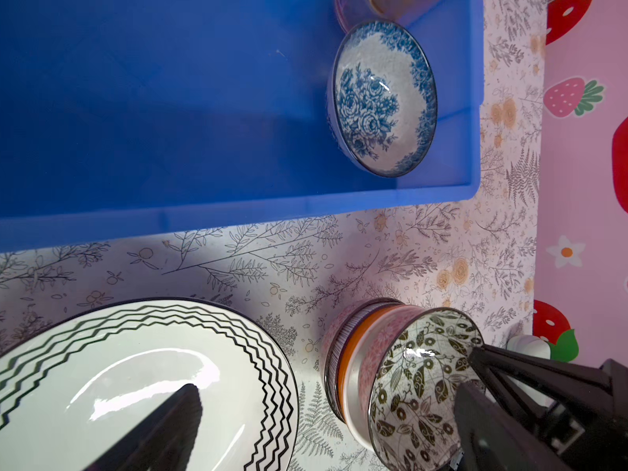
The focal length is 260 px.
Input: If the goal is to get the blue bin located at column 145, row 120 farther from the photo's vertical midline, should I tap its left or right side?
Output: Right
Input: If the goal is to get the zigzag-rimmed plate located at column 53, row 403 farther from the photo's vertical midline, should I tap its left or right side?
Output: Right
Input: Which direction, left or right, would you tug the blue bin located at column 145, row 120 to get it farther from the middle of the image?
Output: Left
